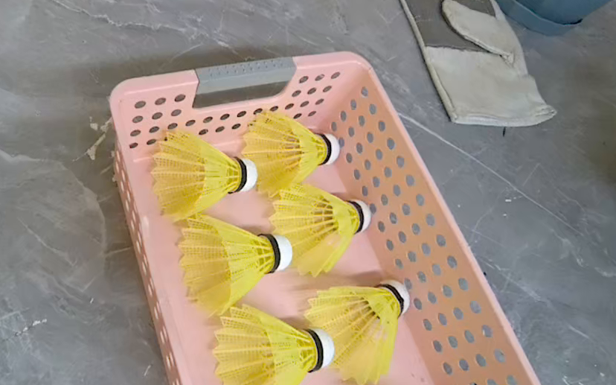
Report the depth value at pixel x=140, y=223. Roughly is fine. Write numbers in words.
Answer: three hundred ten millimetres
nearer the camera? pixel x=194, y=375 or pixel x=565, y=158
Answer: pixel x=194, y=375
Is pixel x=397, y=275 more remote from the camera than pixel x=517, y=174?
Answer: no
